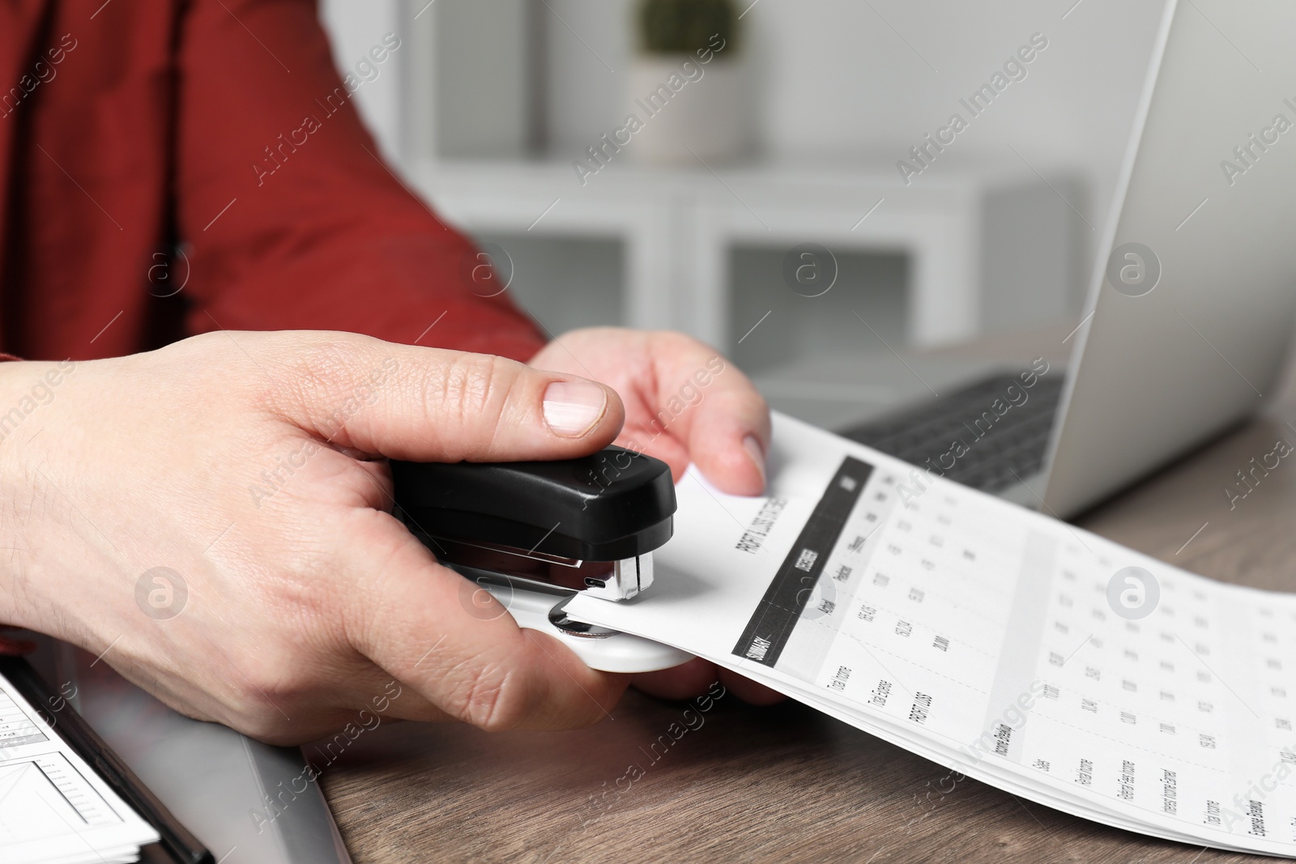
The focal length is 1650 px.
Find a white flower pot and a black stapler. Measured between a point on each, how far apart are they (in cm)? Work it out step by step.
White flower pot: pixel (688, 109), depth ≈ 161.9 cm
Black stapler: pixel (550, 538), depth ≈ 41.7 cm
Offset across the image ≈ 35.0 cm
Depth offset = 161.9 − 41.7 = 120.2 cm
Total distance = √(offset across the image² + depth offset²) = √(35.0² + 120.2²) = 125.2 cm
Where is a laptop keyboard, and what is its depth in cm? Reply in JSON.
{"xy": [972, 430], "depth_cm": 66.2}
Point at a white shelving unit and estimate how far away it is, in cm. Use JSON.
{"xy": [786, 216], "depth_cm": 149.8}
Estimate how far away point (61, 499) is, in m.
0.433
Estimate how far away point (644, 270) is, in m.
1.599
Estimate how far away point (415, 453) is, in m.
0.425
